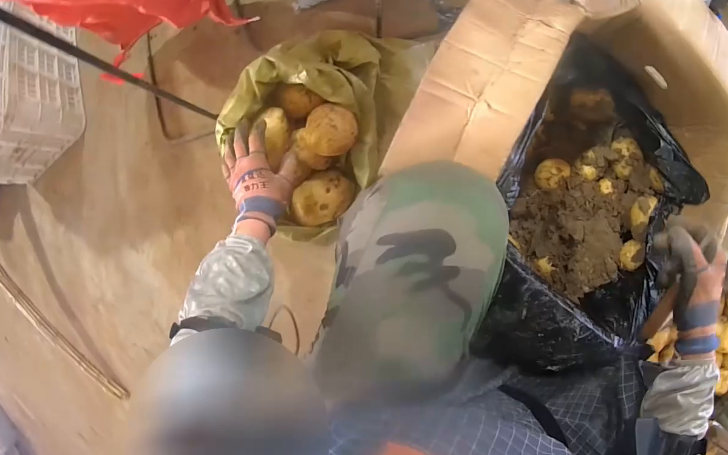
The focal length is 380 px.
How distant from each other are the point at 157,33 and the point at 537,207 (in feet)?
3.195

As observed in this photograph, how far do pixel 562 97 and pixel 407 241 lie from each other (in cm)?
50.6

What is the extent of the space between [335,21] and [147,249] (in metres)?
0.682

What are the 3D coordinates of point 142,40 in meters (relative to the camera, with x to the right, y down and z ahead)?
(-0.599, -0.450, 0.758)

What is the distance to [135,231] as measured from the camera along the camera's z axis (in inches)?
30.94

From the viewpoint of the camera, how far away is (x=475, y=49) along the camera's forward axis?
0.393m

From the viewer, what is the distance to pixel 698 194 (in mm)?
455

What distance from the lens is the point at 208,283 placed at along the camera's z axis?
0.427 meters

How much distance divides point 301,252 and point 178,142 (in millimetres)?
390

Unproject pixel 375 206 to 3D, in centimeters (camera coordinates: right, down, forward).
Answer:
(1.0, -1.9, 33.6)

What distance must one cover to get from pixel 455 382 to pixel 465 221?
21.5cm

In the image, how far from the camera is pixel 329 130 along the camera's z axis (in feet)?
1.816

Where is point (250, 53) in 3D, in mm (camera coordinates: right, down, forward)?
(-268, -378, 754)

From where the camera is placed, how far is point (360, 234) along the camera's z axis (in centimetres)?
34.0

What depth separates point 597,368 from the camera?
44.6 cm

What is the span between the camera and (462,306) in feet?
1.019

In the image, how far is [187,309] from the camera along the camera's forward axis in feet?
1.297
